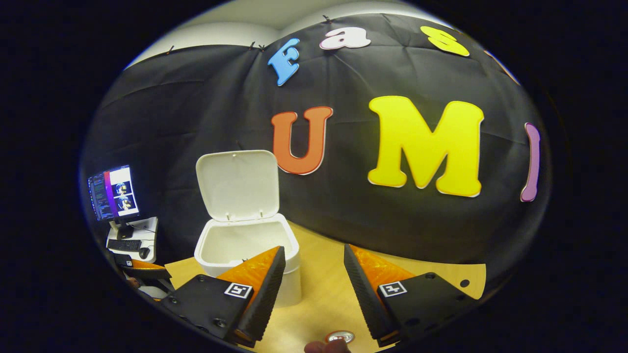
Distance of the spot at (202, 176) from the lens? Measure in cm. 30.5 cm
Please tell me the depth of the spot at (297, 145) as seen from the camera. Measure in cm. 58.4 cm
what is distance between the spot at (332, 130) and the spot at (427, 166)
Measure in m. 0.319 m
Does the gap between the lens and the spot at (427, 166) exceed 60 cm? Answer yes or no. No
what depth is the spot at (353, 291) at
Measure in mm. 363 mm
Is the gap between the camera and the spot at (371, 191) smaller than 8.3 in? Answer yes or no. No
